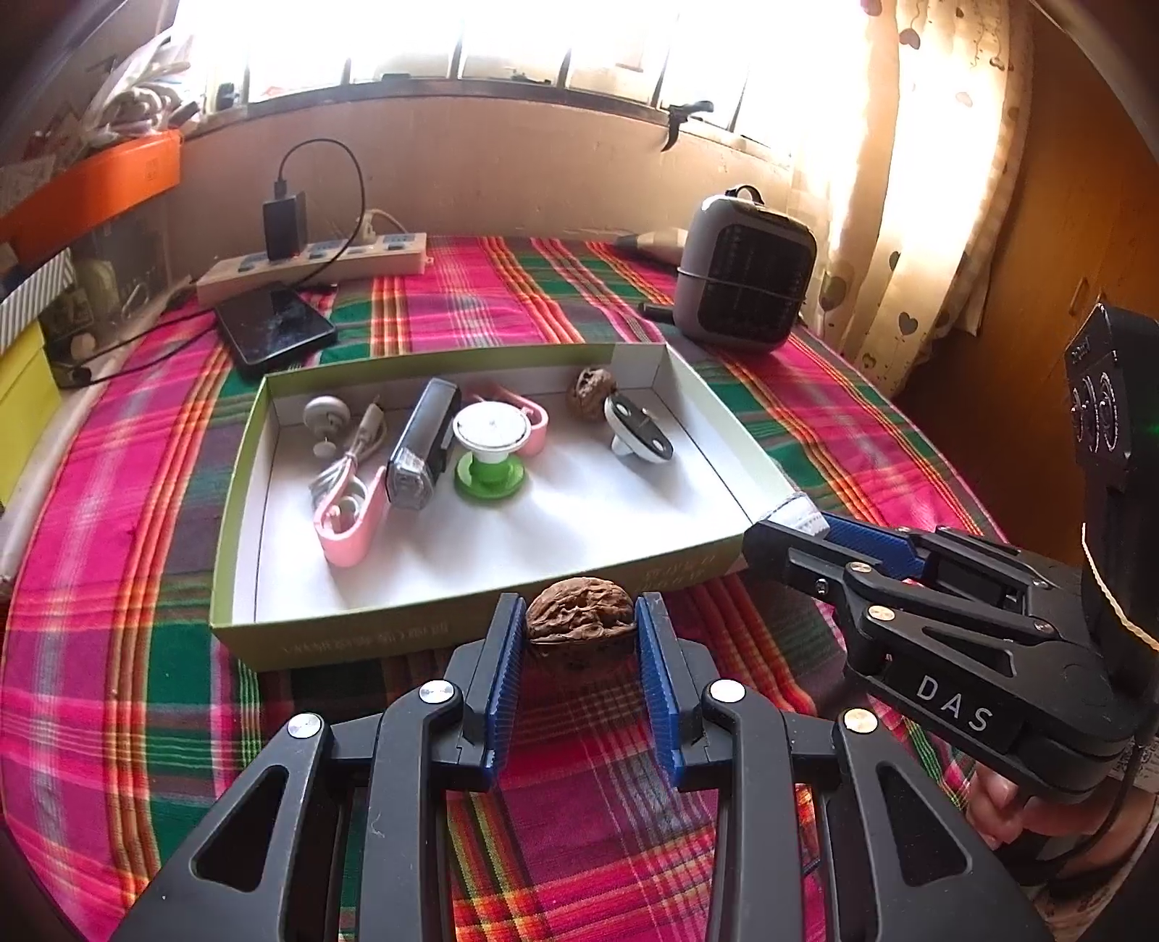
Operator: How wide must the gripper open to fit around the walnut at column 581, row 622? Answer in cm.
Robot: 2.8 cm.
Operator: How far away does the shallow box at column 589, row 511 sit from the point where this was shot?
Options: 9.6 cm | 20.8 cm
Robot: 20.8 cm
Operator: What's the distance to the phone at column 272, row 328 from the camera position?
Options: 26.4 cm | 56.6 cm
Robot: 26.4 cm
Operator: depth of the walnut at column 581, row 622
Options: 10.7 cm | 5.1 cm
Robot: 10.7 cm
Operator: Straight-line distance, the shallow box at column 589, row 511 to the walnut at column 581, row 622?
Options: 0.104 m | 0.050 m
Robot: 0.104 m
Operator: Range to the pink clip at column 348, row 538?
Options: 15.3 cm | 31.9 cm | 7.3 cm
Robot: 15.3 cm
